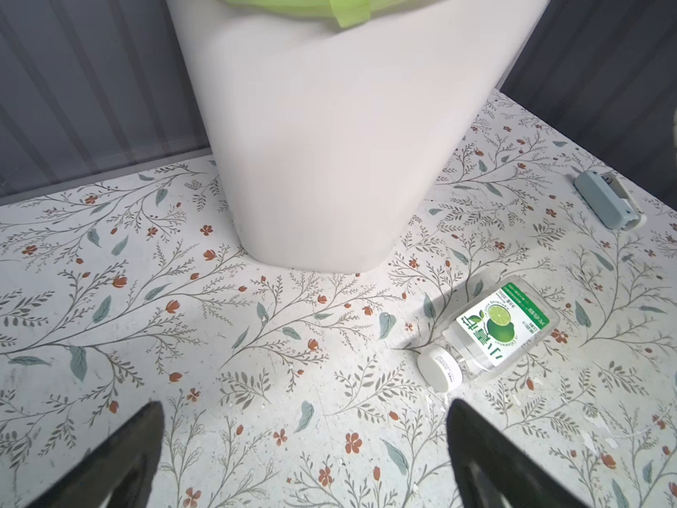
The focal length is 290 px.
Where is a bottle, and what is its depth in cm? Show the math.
Pixel: (507, 320)
Edges: (430, 385), (538, 293)
Size in the image = √((538 - 430)² + (385 - 293)²) = 142 px
Actual size ≈ 15.9 cm
Distance = focal length · actual size / size in the image = 290 · 15.9 / 142 = 32.5 cm
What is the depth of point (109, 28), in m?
0.34
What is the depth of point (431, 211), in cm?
43.7
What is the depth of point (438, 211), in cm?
43.8
